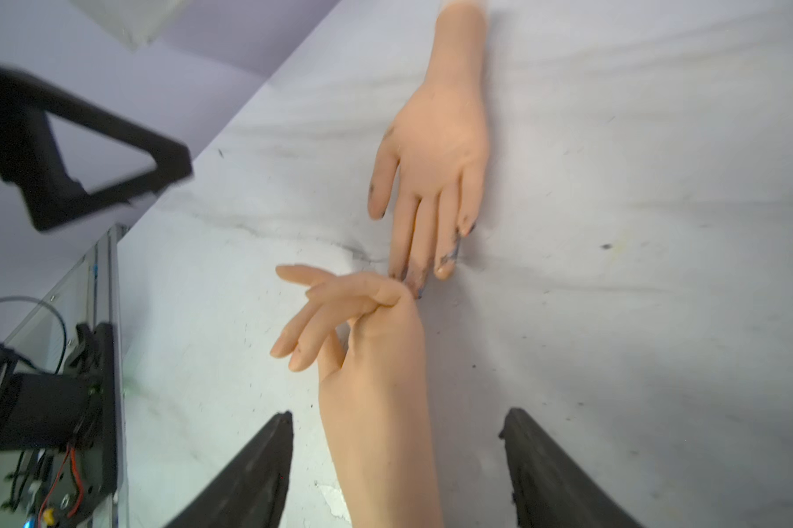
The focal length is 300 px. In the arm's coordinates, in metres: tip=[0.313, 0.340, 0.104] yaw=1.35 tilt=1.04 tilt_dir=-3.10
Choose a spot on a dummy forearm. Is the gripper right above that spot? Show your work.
Dummy forearm: pixel (461, 23)
Spot straight below the gripper: (461, 434)
Offset right in the picture ~ 0.041 m
Offset up in the picture ~ 0.283 m
Picture right, in the arm's axes = (cos(yaw), sin(yaw)) = (cos(1.35), sin(1.35)) = (0.219, 0.976)
Picture up, in the arm's axes = (-sin(yaw), cos(yaw)) = (-0.976, 0.219)
Move = offset right * picture right + offset up * picture up = 0.041 * (0.219, 0.976) + 0.283 * (-0.976, 0.219) = (-0.267, 0.102) m
New position = tip + move = (0.313, 0.340) + (-0.267, 0.102) = (0.046, 0.442) m
Length of the move = sqrt((-0.267)**2 + 0.102**2) = 0.286 m
Lined up (within 0.02 m)? 0.286 >= 0.02, so no
